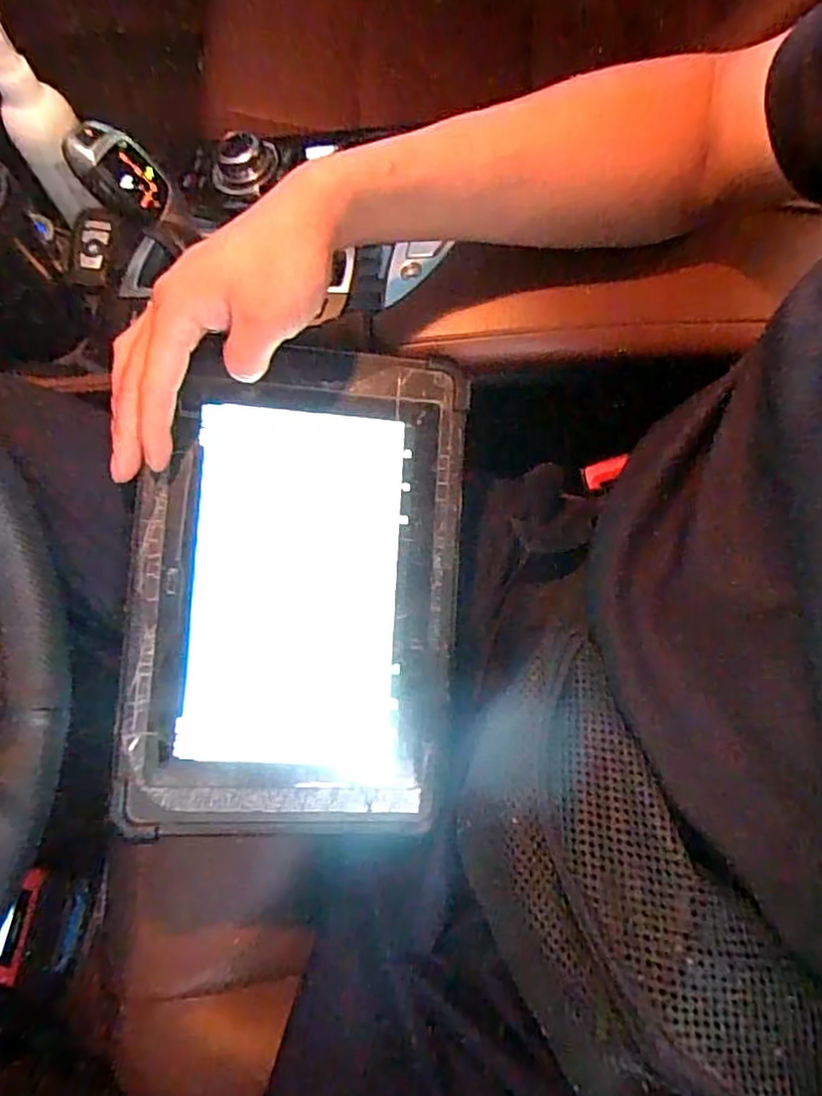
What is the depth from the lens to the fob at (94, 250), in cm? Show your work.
Edges: (96, 209), (86, 289)
True size across the view ~ 6.8 cm
Apparent size = sqrt((96 - 86)**2 + (289 - 209)**2) = 81 px
Focal length ~ 650 px
Depth = focal length * true size / apparent size = 650 * 6.8 / 81 = 54.6 cm
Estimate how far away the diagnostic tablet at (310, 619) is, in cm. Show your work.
Edges: (307, 344), (265, 833)
True size across the view ~ 32.2 cm
Apparent size = sqrt((307 - 265)**2 + (833 - 344)**2) = 491 px
Depth = focal length * true size / apparent size = 650 * 32.2 / 491 = 42.6 cm
